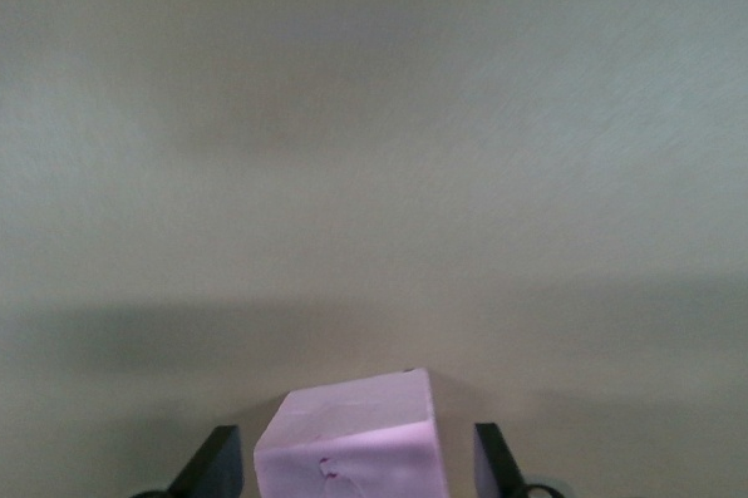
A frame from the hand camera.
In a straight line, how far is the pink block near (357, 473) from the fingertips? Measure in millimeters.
12 mm.
